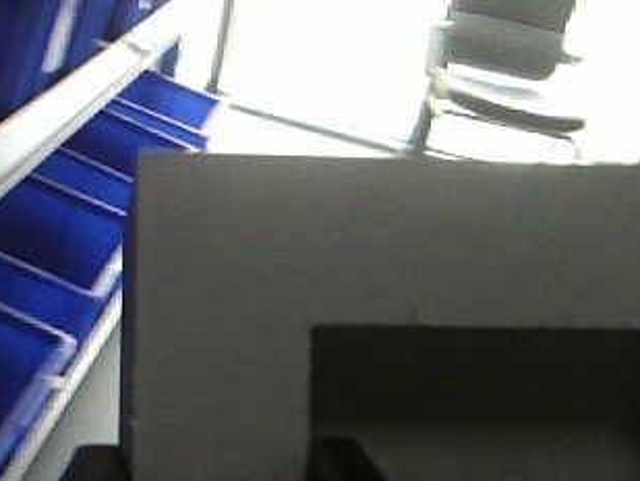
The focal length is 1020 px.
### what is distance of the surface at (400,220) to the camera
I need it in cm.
11.6 cm

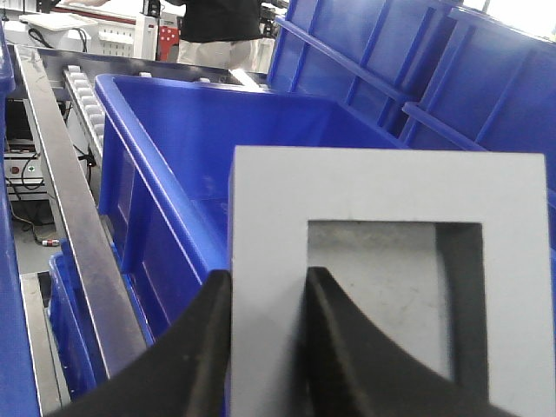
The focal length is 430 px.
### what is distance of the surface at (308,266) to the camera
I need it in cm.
12.2 cm

